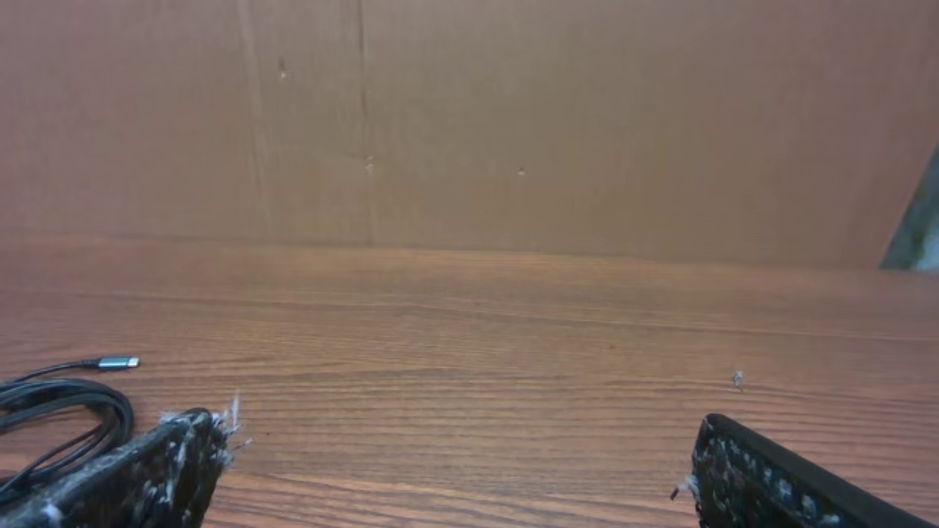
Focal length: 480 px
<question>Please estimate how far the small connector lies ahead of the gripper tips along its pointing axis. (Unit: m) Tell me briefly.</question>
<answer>0.256 meters more.</answer>
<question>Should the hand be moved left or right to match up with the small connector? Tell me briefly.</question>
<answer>Left, as far as I can tell.</answer>
